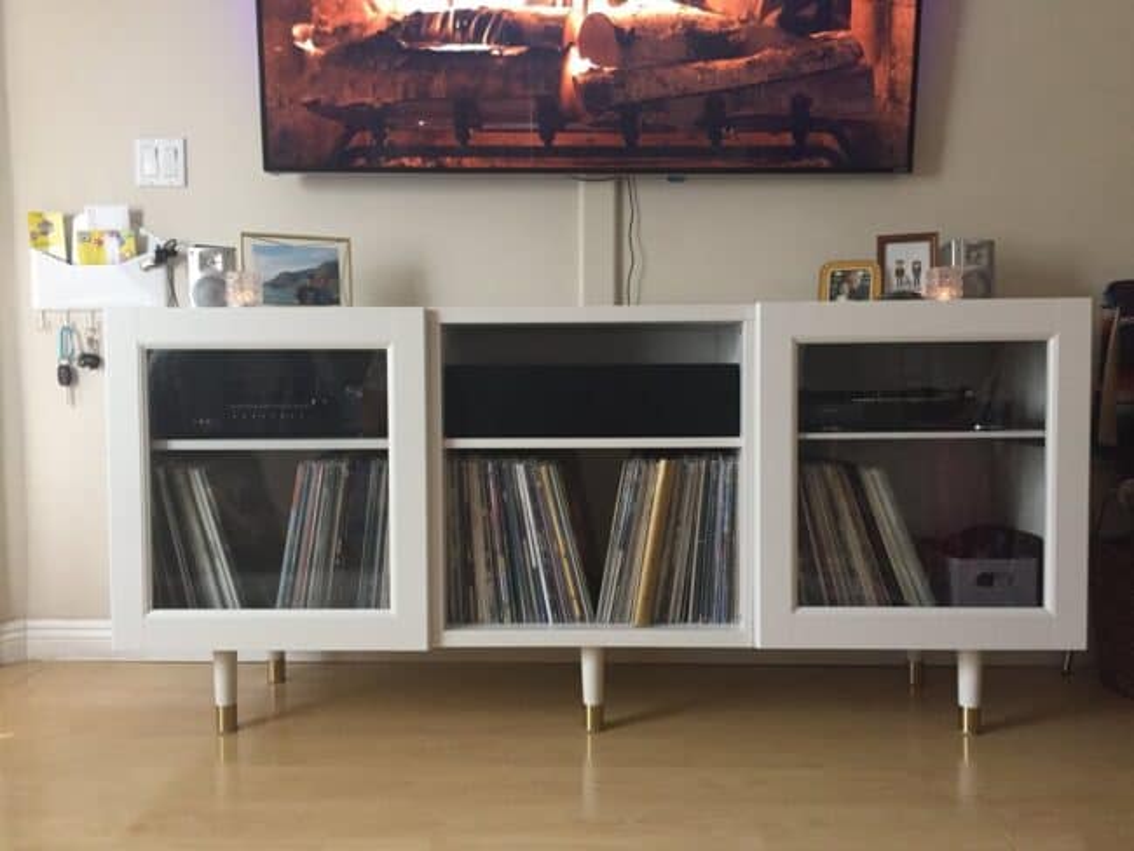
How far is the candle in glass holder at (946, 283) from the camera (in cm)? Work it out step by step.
Opposite edges: (925, 283), (963, 283)
Actual span ≈ 6.5 cm
Apparent span = 963 - 925 = 38 px
Focal length ≈ 880 px
Depth = focal length · actual span / apparent span = 880 · 6.5 / 38 = 150.5 cm
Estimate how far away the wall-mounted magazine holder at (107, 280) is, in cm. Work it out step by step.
Opposite edges: (30, 282), (168, 271)
Actual span ≈ 29.2 cm
Apparent span = √((168 - 30)² + (282 - 271)²) = 138 px
Depth = focal length · actual span / apparent span = 880 · 29.2 / 138 = 186.2 cm
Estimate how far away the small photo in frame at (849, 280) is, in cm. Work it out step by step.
Opposite edges: (818, 281), (881, 279)
Actual span ≈ 12.4 cm
Apparent span = √((881 - 818)² + (281 - 279)²) = 63 px
Depth = focal length · actual span / apparent span = 880 · 12.4 / 63 = 173.2 cm
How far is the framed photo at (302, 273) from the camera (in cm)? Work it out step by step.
Opposite edges: (241, 267), (350, 267)
Actual span ≈ 21.5 cm
Apparent span = 350 - 241 = 109 px
Depth = focal length · actual span / apparent span = 880 · 21.5 / 109 = 173.6 cm
